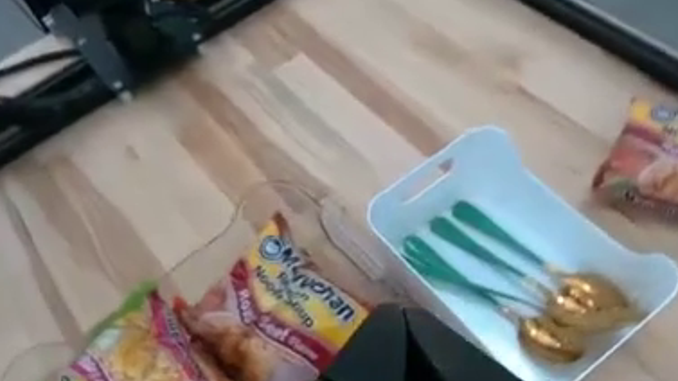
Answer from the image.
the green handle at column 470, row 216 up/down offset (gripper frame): Down 11.6 centimeters.
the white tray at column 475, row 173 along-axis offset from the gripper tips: 39.8 centimeters.
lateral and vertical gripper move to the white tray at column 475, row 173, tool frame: Right 9.8 centimeters; down 7.6 centimeters.
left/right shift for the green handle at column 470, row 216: Right 9.6 centimeters.
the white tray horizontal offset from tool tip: Right 9.8 centimeters.
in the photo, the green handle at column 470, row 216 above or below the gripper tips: Above.
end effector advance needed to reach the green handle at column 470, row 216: 39.8 centimeters.
